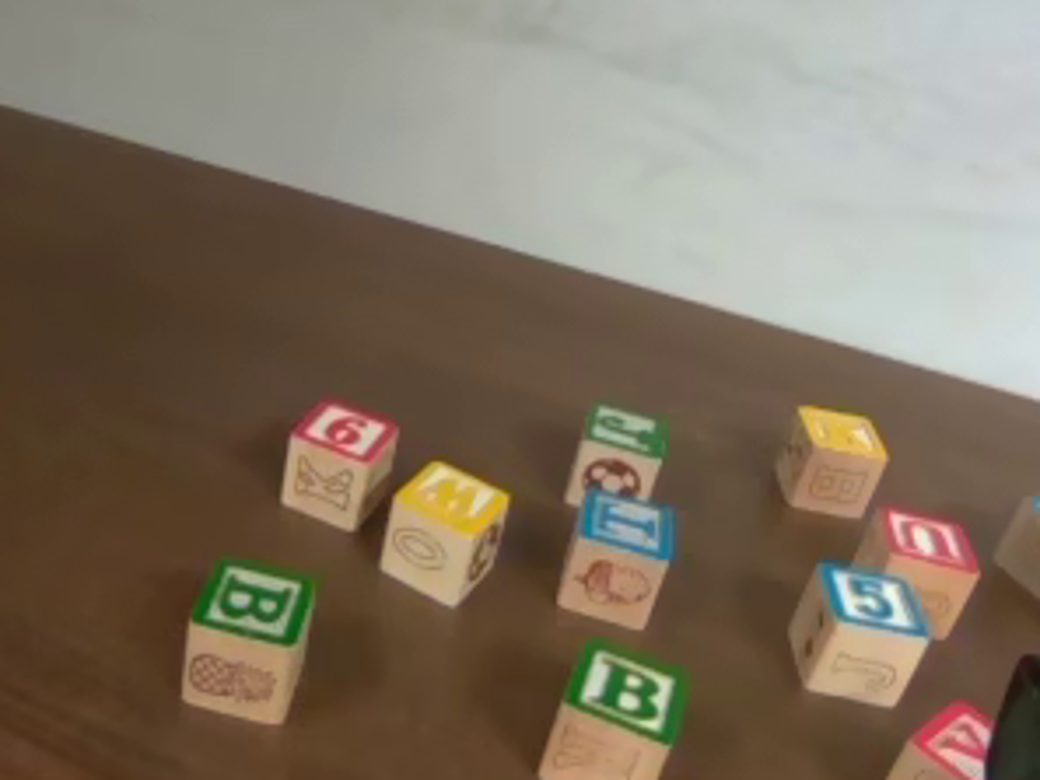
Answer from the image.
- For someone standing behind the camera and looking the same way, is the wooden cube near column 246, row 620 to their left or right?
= left
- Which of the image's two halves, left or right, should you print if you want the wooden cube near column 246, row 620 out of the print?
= right
